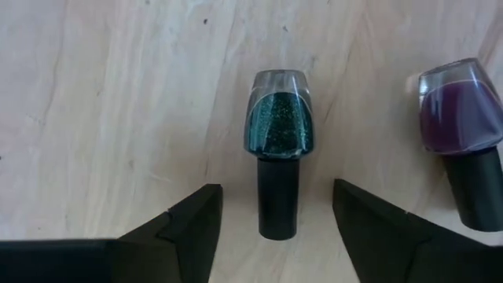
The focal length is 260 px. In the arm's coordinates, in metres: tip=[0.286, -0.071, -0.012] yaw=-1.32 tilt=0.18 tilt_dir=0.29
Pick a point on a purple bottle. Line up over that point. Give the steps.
Purple bottle: pixel (460, 118)
Where the gripper would land: (277, 188)
Error right in the picture ≈ 0.064 m
Error up in the picture ≈ 0.031 m
Picture right, in the arm's axes = (cos(yaw), sin(yaw)) = (cos(-1.32), sin(-1.32)) = (0.248, -0.969)
Picture up, in the arm's axes = (-sin(yaw), cos(yaw)) = (0.969, 0.248)
Move = error right × picture right + error up × picture up = 0.064 × (0.248, -0.969) + 0.031 × (0.969, 0.248) = (0.046, -0.054) m
New position = tip + move = (0.286, -0.071) + (0.046, -0.054) = (0.332, -0.125) m
Distance to move = √(0.046² + (-0.054)²) = 0.071 m
Lined up to begin with (within 0.02 m)? 0.071 ≥ 0.02, so no
